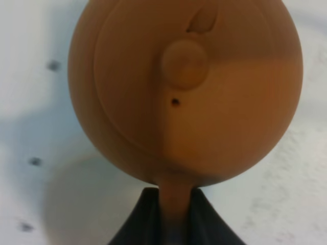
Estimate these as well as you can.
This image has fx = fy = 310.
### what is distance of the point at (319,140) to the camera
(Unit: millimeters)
210mm

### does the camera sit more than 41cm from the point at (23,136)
no

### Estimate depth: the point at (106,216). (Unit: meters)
0.250m

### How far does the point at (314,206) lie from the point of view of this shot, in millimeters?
218mm

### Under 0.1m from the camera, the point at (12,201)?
no

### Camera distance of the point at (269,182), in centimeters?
22.2cm

